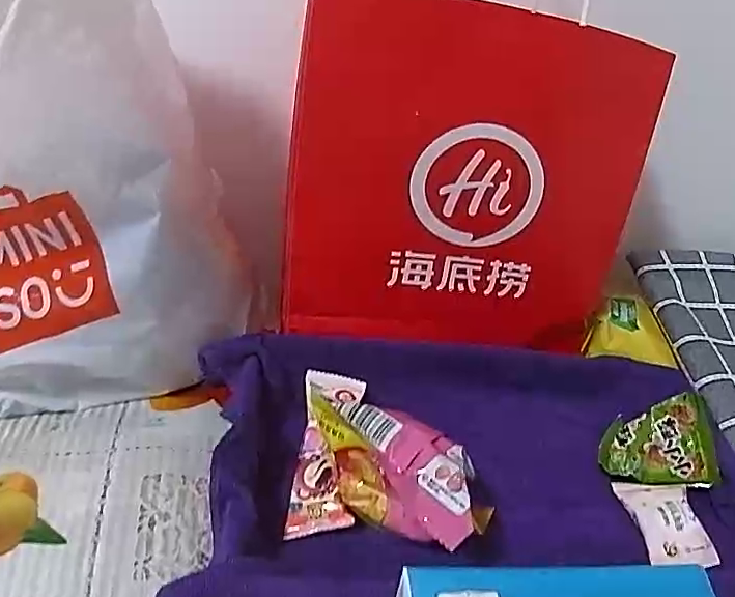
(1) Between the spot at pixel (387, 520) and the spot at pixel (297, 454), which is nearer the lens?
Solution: The spot at pixel (387, 520)
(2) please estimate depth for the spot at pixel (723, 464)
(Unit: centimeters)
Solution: About 37.2 cm
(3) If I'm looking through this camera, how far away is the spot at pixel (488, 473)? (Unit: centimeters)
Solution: About 38.2 cm
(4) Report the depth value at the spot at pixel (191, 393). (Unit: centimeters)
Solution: About 42.6 cm
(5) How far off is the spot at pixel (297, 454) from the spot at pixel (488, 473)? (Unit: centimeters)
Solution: About 12.0 cm
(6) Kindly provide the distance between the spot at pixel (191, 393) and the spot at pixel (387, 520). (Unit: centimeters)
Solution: About 18.7 cm
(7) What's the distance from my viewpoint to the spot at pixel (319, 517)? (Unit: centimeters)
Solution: About 32.2 cm
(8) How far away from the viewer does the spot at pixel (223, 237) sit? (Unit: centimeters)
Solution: About 40.4 cm
